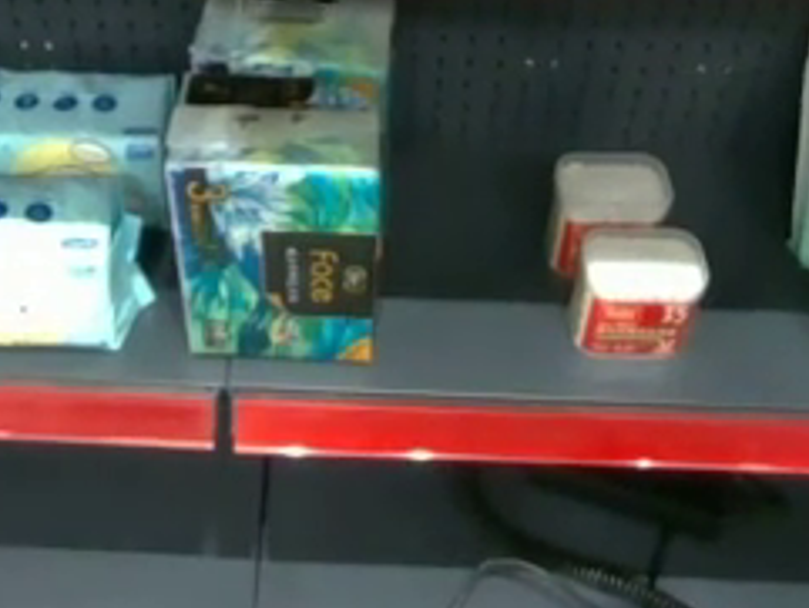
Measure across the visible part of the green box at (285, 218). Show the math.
Real span ≈ 13.0 cm
Endpoints: (172, 218), (381, 218)
Span in the image = 381 - 172 = 209 px
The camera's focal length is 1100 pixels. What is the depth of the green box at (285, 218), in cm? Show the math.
Distance = focal length * real span / span in the image = 1100 * 13.0 / 209 = 68.4 cm
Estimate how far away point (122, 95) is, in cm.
83.9
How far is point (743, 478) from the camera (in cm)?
112.4
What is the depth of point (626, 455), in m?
0.771
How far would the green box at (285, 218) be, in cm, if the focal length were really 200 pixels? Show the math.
Distance = focal length * real span / span in the image = 200 * 13.0 / 209 = 12.4 cm
